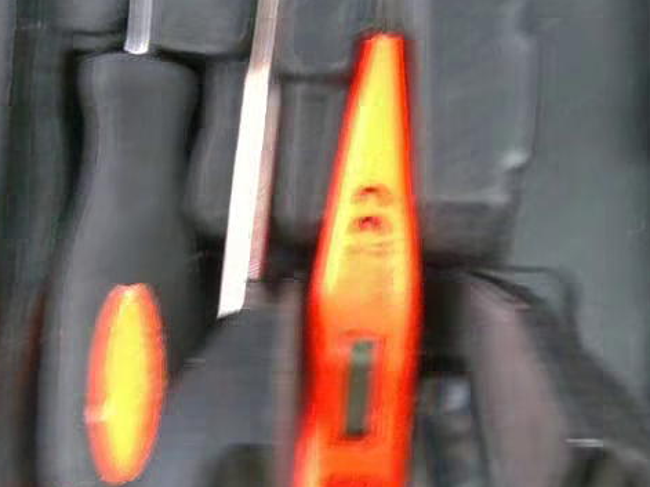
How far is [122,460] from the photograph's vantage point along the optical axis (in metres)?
0.085

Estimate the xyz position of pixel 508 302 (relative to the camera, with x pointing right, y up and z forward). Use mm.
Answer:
(28, -9, 82)

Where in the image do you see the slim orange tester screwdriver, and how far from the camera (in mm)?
(359, 331), 87 mm

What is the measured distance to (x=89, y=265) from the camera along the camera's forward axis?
88 millimetres

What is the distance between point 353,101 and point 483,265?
0.039m

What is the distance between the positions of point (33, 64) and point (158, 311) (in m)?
0.047

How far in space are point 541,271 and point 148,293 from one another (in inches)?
2.82

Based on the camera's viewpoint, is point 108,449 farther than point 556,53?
No

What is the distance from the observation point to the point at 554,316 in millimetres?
79

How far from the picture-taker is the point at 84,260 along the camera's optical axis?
0.088 metres

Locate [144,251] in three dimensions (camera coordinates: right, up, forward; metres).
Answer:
(-0.029, -0.001, 0.089)

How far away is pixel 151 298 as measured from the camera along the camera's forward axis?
88 mm

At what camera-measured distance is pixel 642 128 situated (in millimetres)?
103

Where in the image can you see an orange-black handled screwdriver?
[119, 342]

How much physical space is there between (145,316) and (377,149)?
46mm

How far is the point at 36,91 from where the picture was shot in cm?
9.3

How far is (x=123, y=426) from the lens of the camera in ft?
0.279
